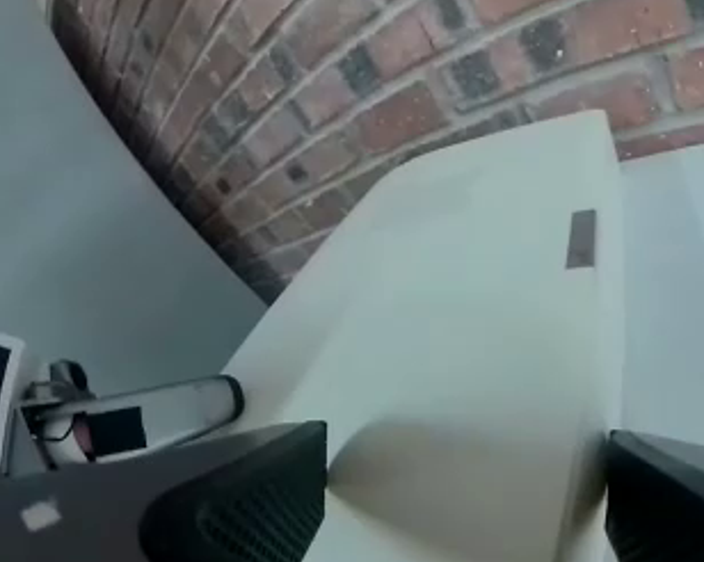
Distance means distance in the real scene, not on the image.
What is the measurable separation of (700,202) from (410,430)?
0.752 ft

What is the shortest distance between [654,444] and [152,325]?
649 mm

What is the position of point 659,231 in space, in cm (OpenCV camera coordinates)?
(18.7, -3.1, 15.6)

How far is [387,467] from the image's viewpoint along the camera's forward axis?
9.2 cm

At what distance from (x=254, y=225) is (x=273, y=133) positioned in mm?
224

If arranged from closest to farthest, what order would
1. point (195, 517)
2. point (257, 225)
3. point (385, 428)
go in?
1. point (195, 517)
2. point (385, 428)
3. point (257, 225)

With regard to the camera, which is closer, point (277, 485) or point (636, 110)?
point (277, 485)

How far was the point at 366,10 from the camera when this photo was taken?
10.35 inches

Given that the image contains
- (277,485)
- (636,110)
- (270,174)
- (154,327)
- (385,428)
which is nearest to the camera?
(277,485)

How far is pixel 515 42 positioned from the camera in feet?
0.700

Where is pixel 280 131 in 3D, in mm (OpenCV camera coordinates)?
(-97, -186, 433)

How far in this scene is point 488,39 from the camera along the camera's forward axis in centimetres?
22.5

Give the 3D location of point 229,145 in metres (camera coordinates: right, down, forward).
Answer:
(-0.188, -0.196, 0.510)

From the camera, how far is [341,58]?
31.2cm

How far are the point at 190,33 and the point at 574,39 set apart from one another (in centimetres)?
44.6

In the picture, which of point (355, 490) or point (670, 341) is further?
point (670, 341)

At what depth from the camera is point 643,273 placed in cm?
14.9

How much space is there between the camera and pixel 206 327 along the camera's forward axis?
622 millimetres

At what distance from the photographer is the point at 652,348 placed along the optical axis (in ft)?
0.394

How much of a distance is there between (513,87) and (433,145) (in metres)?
0.102

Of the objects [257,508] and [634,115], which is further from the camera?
[634,115]

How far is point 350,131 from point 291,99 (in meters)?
0.084

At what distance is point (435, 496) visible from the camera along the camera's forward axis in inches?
2.99
